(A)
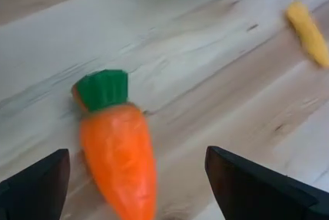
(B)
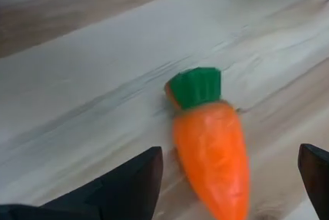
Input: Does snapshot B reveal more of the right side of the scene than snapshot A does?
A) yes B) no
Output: B) no
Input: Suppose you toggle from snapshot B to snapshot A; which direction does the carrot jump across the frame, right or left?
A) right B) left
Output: B) left
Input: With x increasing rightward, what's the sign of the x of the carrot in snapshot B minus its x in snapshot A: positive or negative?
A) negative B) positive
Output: B) positive
